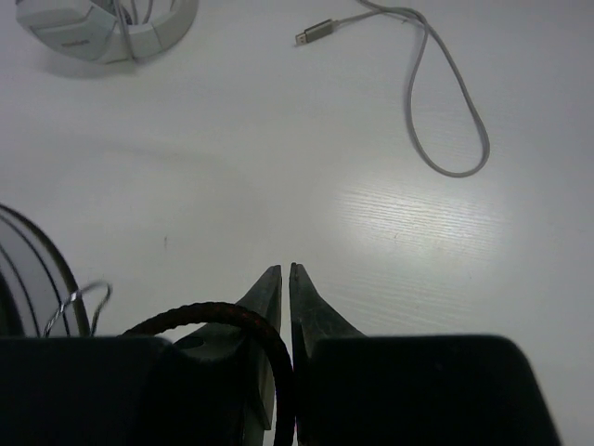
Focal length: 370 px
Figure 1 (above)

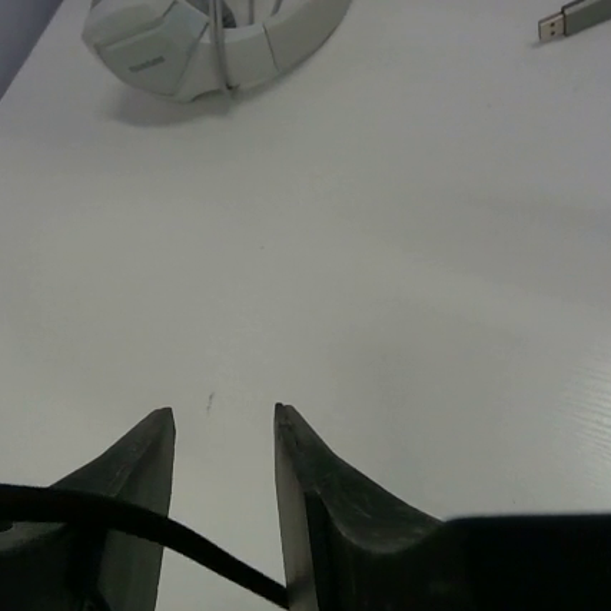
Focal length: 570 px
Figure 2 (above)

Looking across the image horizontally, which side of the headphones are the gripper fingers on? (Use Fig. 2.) right
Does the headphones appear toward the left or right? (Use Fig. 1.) left
